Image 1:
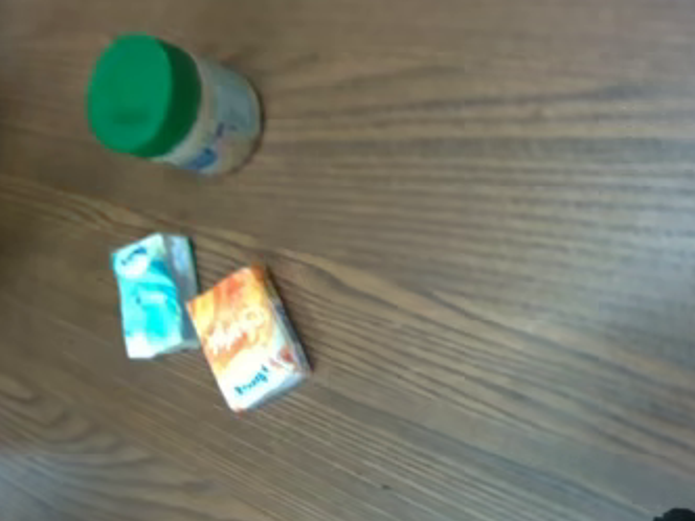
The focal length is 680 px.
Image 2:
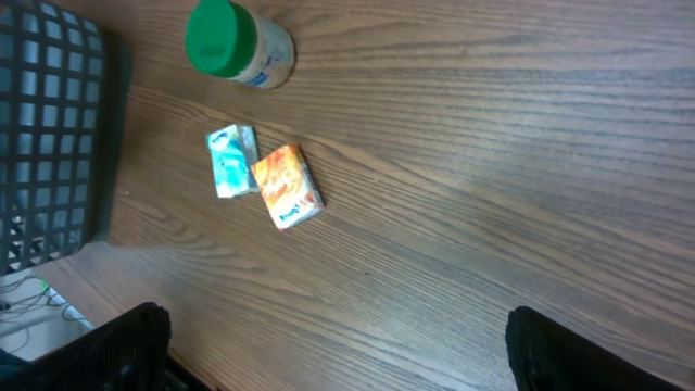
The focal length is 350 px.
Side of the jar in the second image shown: left.
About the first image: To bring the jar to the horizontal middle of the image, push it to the right.
